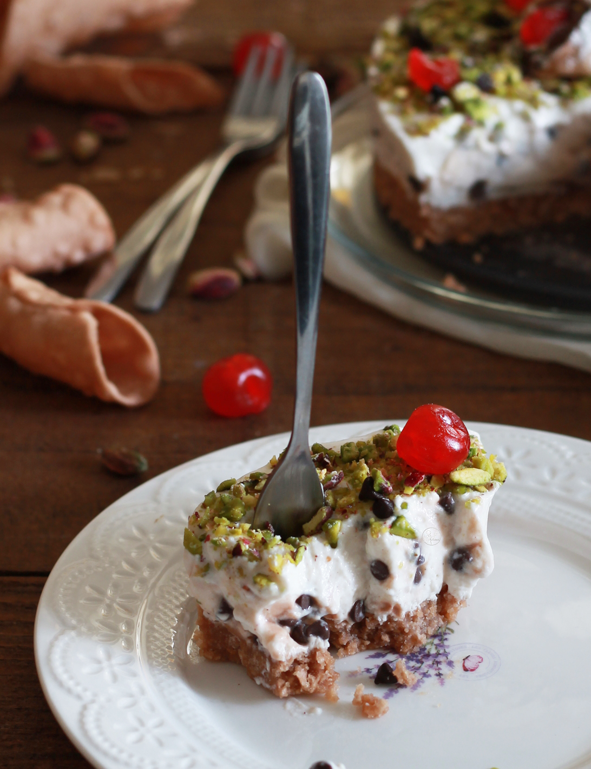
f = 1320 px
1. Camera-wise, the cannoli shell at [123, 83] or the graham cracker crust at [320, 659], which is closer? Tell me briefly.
That would be the graham cracker crust.
